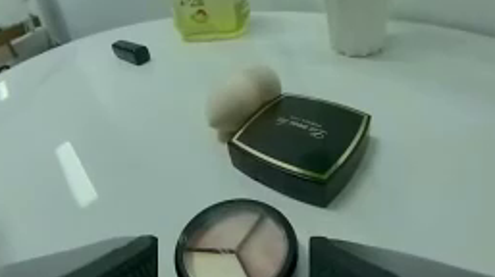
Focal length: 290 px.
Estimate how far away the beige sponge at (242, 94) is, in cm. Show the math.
True size: about 5.7 cm
Edge pixels: (210, 124), (272, 69)
Apparent size = sqrt((272 - 210)^2 + (124 - 69)^2) = 83 px
Distance = focal length * true size / apparent size = 290 * 5.7 / 83 = 19.9 cm
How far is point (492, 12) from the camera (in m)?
0.256
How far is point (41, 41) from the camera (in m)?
3.785
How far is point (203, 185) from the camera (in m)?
0.168
